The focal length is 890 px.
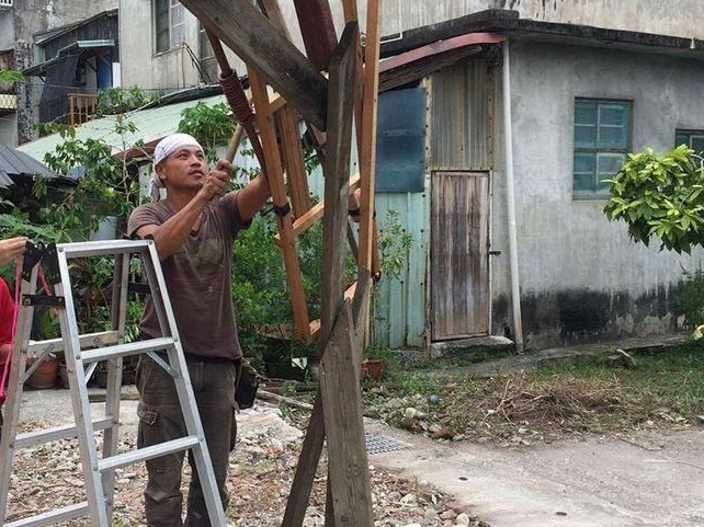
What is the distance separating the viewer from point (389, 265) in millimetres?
9432

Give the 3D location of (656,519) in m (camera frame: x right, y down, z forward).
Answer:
(1.70, 1.44, 5.13)

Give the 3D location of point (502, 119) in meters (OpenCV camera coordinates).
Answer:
(1.67, -1.60, 10.11)

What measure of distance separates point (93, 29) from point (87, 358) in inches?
743

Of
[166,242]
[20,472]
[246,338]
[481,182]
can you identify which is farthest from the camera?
[481,182]

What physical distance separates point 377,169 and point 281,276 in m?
1.98

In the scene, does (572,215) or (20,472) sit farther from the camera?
(572,215)

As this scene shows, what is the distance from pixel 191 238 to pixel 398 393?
16.0 feet

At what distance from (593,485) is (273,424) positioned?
95.2 inches

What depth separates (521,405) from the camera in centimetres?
738

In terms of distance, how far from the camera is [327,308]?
11.6 ft

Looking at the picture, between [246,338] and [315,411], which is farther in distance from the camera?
[246,338]

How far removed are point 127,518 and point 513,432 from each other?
3319 millimetres

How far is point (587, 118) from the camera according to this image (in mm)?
11026

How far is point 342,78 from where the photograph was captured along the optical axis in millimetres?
3466

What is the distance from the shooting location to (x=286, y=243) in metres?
3.62

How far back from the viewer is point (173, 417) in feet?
11.8

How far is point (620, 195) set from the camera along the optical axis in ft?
29.2

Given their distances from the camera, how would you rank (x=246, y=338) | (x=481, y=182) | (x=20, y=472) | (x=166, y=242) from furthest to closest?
1. (x=481, y=182)
2. (x=246, y=338)
3. (x=20, y=472)
4. (x=166, y=242)

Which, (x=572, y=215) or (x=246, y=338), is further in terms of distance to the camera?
(x=572, y=215)

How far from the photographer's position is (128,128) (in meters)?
9.85

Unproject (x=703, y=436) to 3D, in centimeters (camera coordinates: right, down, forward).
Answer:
(270, 134, 707)

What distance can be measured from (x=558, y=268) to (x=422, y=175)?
216 cm
